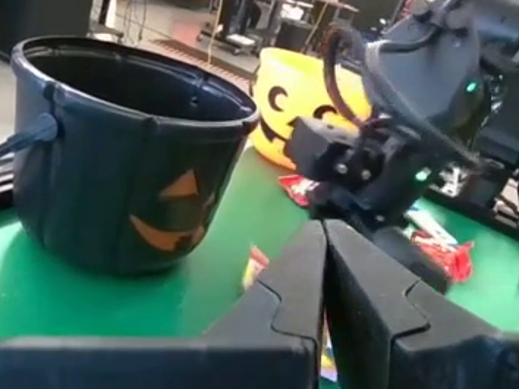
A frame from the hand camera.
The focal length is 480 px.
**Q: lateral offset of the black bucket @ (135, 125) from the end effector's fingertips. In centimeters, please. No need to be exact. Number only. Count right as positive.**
-9

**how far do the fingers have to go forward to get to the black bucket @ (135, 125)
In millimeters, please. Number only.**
162

